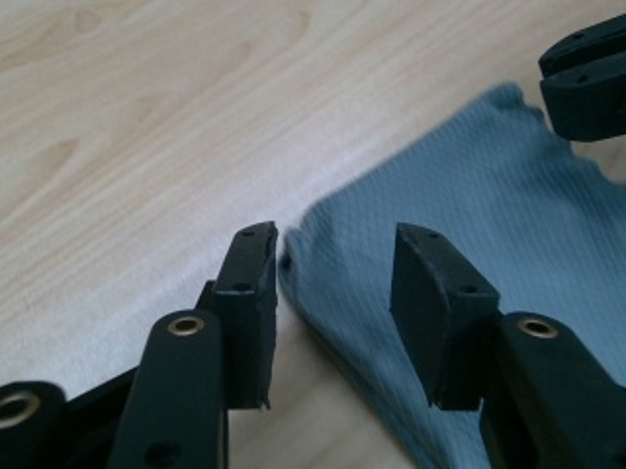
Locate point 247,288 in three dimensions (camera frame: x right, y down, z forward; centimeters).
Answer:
(-1.2, 0.9, 7.4)

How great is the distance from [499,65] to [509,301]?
11.6 cm

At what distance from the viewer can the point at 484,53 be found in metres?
0.189

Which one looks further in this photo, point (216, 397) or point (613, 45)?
point (613, 45)

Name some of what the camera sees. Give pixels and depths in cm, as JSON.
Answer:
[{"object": "soft blue-grey cloth", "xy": [503, 235], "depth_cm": 14.6}]

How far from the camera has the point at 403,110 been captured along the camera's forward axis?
17.1cm

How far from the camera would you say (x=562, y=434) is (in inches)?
1.98

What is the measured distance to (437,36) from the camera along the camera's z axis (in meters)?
0.193

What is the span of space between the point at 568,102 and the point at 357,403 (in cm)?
10.4

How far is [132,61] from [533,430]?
185mm

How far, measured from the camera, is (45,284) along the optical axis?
12.7 centimetres

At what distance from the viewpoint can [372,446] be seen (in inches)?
4.54

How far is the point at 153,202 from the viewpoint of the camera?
0.143 metres

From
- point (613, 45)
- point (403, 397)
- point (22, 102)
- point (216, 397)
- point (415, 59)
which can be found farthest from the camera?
point (415, 59)

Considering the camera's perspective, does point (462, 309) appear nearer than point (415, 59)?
Yes

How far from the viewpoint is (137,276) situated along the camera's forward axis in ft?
0.430

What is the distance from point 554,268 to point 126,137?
156 mm

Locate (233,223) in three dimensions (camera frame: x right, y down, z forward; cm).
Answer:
(-2.7, -0.4, 14.2)
